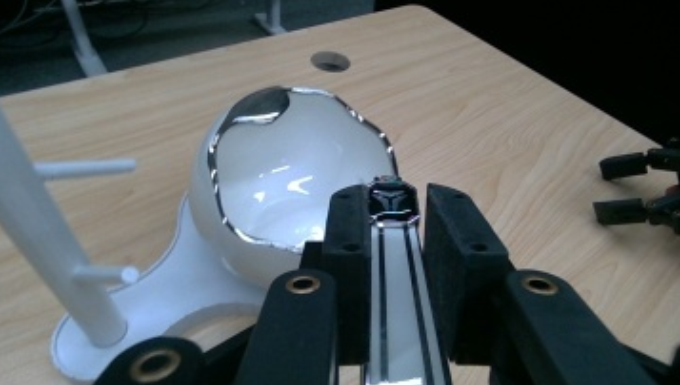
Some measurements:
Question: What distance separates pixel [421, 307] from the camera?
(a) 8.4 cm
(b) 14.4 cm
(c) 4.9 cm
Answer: (a) 8.4 cm

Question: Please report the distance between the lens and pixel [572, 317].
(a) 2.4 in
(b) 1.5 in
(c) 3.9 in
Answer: (a) 2.4 in

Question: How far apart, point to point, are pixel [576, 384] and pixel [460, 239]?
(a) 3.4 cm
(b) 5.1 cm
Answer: (a) 3.4 cm

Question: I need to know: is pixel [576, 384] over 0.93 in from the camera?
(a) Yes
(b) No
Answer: (a) Yes

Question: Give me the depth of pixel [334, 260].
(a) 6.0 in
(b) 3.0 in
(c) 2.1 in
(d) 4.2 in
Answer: (b) 3.0 in

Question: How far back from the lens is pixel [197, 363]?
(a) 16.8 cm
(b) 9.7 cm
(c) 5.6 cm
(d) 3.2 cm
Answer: (c) 5.6 cm

